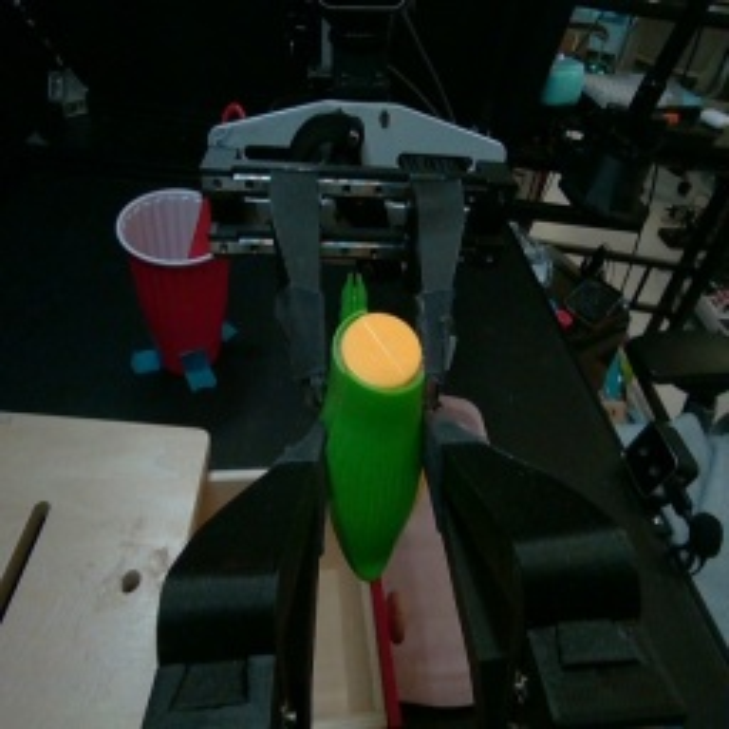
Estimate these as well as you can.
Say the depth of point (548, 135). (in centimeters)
76.4 cm
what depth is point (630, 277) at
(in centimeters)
122.2 cm
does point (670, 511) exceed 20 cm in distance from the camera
Yes
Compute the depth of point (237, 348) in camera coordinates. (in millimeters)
417 mm
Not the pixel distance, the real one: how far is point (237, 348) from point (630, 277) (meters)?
1.185 m
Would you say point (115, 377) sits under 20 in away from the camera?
Yes
